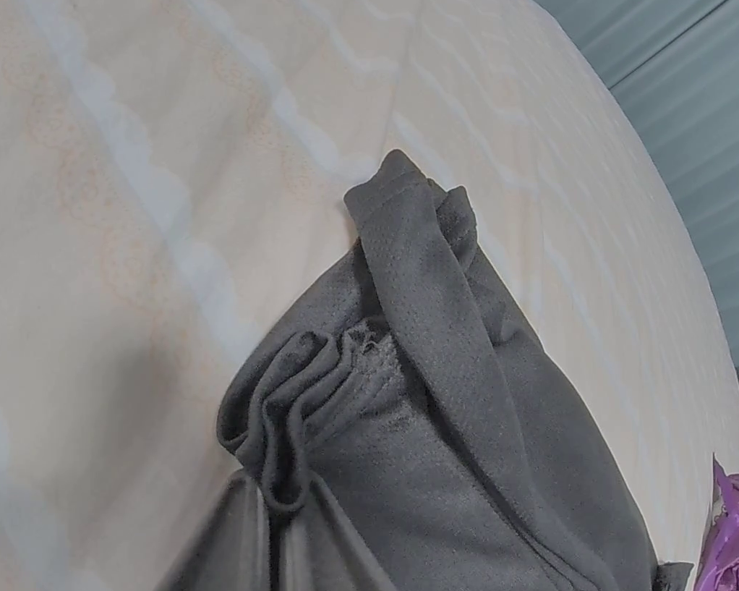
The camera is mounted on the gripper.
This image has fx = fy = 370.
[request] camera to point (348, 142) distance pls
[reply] 162 mm
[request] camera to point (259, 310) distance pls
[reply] 108 mm
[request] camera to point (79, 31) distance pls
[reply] 94 mm
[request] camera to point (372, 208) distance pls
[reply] 143 mm
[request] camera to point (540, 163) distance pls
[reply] 296 mm
